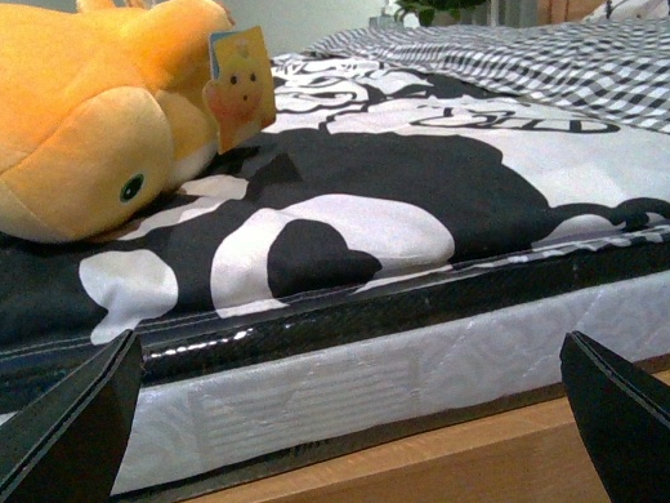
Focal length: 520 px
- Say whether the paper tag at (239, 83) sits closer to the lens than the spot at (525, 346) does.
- nope
